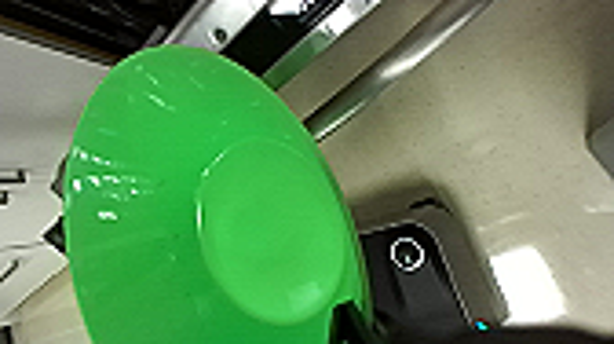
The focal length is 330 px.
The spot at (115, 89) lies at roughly 7.2 inches from the camera.
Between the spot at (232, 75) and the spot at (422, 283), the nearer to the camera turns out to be the spot at (232, 75).
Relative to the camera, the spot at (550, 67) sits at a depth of 28.8 inches.
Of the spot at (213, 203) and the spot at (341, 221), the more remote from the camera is the spot at (213, 203).
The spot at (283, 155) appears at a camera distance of 7.3 inches.
